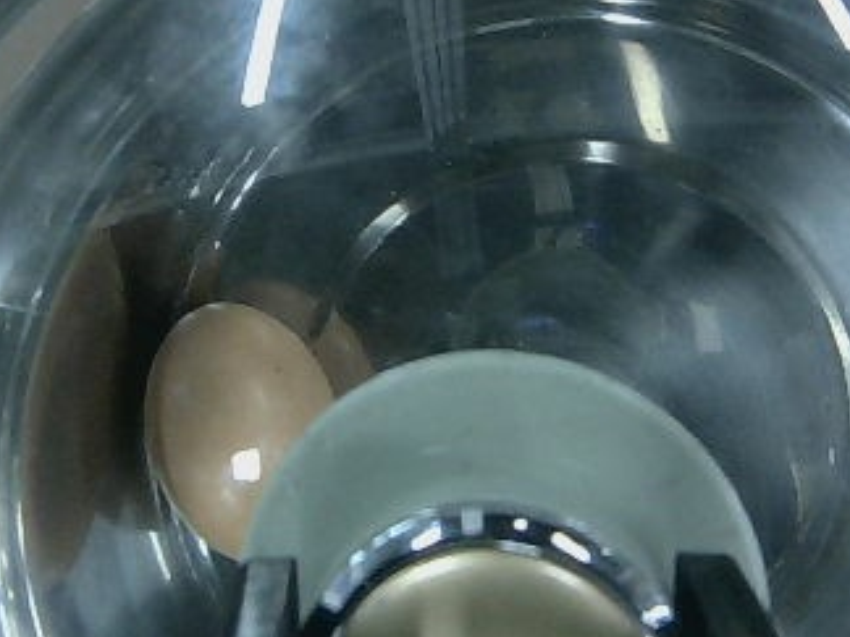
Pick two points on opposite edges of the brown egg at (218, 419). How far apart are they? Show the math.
Actual size ≈ 4.6 cm
Endpoints: (170, 500), (277, 322)
Size in the image = √((277 - 170)² + (500 - 322)²) = 208 px
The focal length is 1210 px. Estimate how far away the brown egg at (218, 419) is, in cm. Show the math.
Depth = focal length × actual size / size in the image = 1210 × 4.6 / 208 = 26.8 cm
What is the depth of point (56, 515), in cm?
23.9
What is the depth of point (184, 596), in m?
0.262
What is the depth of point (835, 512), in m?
0.271
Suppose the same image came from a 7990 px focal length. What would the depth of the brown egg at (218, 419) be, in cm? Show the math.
Depth = focal length × actual size / size in the image = 7990 × 4.6 / 208 = 176.7 cm
